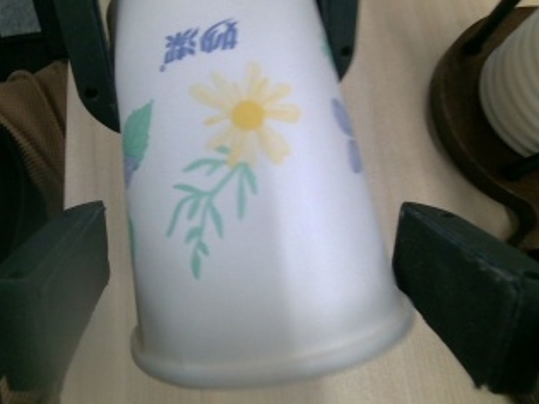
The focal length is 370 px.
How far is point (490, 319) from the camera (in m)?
0.063
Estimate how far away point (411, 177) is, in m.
0.174
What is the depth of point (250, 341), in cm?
6.4
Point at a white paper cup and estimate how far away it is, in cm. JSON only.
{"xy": [271, 302], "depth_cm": 6.4}
